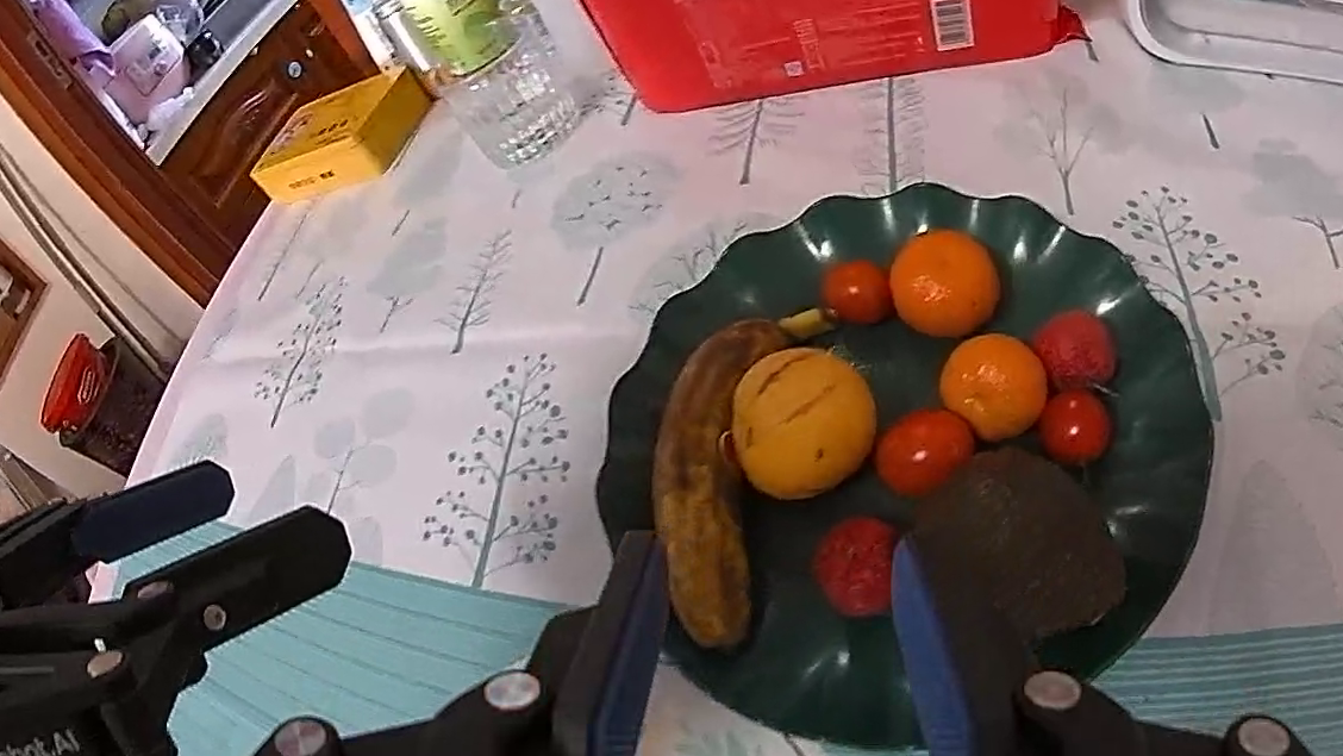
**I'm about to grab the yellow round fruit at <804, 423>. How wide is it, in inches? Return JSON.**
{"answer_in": 2.1}

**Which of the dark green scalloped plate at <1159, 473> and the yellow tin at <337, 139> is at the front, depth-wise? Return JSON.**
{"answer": "dark green scalloped plate"}

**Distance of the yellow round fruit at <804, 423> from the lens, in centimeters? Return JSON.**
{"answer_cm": 24.5}

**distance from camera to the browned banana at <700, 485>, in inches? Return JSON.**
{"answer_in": 10.2}

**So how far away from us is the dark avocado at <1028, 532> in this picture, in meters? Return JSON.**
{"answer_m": 0.203}

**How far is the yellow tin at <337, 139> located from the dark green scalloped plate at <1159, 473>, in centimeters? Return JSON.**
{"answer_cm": 62.9}

